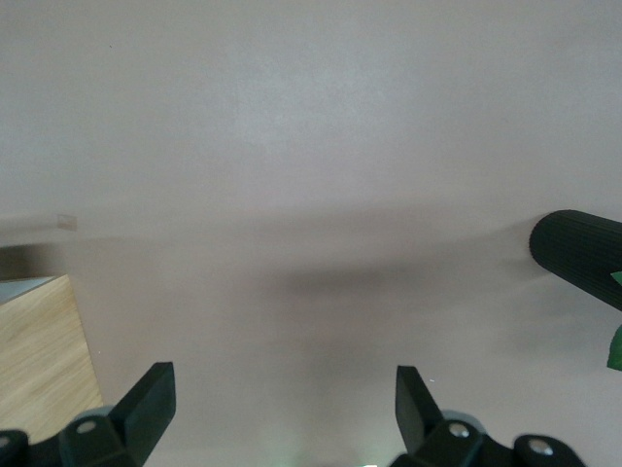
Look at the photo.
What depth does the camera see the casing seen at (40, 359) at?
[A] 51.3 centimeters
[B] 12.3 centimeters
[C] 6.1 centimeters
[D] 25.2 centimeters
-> [A]
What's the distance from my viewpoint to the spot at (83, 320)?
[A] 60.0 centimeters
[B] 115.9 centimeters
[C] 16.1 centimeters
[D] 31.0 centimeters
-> [A]
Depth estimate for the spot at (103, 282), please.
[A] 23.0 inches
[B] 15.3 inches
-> [A]
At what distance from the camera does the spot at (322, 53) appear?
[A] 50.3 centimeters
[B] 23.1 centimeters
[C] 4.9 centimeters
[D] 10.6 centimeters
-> [A]
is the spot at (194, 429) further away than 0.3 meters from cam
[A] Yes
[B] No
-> [A]
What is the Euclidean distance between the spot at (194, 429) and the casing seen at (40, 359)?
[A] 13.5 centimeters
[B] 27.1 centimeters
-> [B]
